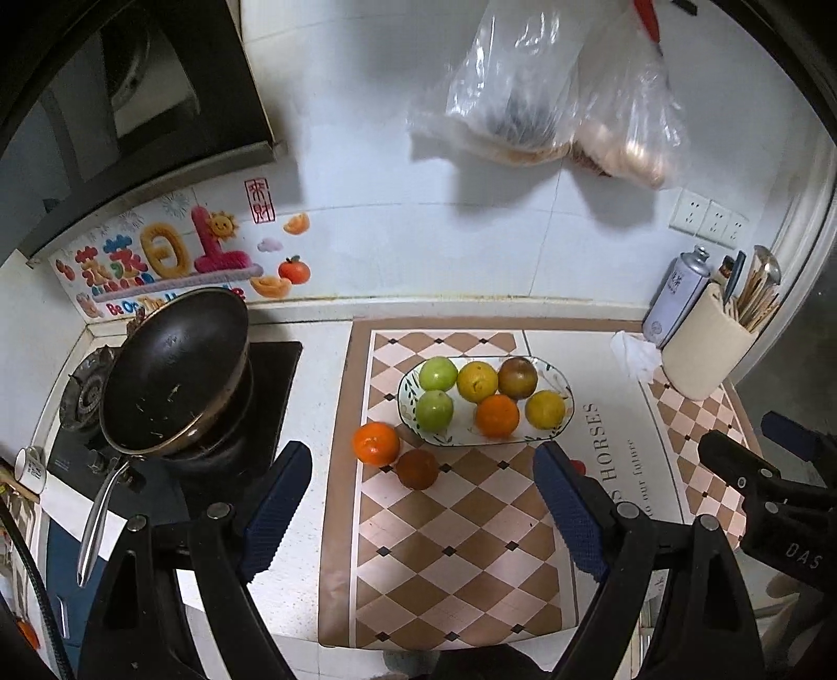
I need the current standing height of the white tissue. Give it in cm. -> 1.7
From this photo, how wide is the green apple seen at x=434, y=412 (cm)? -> 5.0
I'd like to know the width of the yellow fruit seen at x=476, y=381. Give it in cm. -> 6.1
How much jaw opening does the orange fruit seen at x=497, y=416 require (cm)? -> 6.1
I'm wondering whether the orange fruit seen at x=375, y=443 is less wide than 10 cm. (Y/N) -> Y.
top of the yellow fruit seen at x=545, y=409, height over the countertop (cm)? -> 6.0
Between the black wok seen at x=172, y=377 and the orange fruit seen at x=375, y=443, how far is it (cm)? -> 38.2
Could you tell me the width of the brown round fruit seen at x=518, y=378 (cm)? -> 6.0
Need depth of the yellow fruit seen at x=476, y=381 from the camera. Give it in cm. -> 44.6
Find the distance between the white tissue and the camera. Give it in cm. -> 53.8
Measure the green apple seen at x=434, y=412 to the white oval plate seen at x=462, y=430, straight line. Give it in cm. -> 6.4
